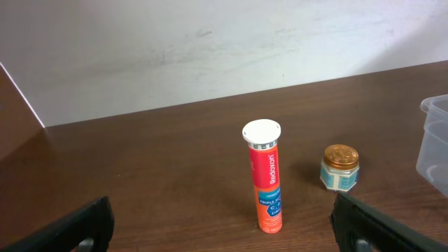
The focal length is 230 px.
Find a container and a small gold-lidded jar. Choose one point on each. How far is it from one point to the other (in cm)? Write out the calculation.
Container: at (262, 130), depth ≈ 20.0 cm
Small gold-lidded jar: at (339, 164), depth ≈ 27.2 cm
Offset across the image ≈ 11.4 cm
Depth offset = 27.2 - 20.0 = 7.2 cm
Straight-line distance = √(offset across the image² + depth offset²) = √(11.4² + 7.2²) = 13.5 cm
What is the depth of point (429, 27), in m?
0.550
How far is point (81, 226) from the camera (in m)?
0.075
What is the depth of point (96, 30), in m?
0.552
